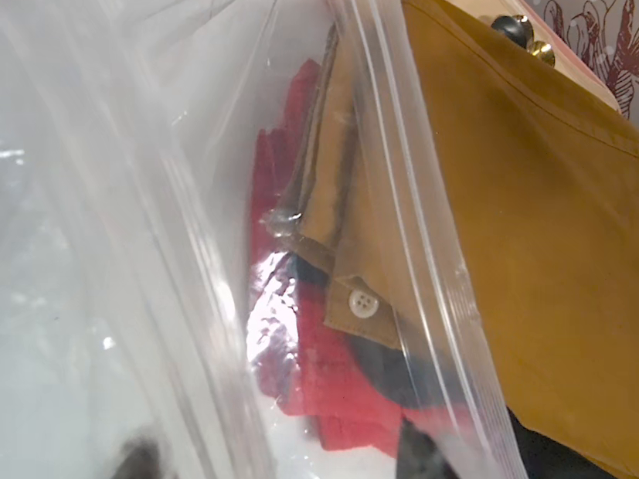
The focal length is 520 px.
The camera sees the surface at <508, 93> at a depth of 38.4cm.
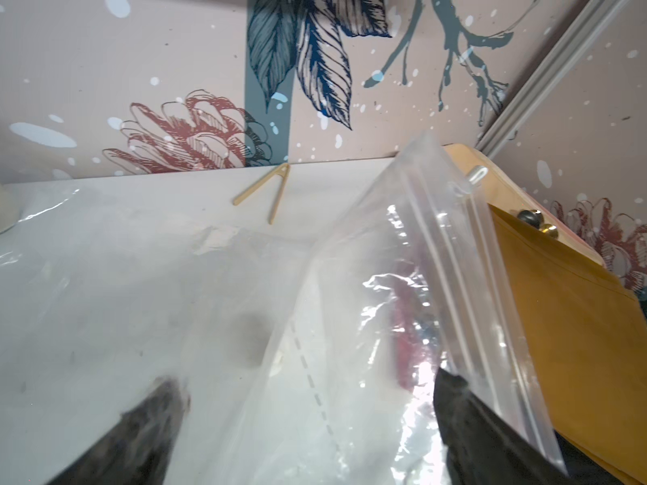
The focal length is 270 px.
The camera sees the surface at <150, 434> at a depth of 7.5cm.
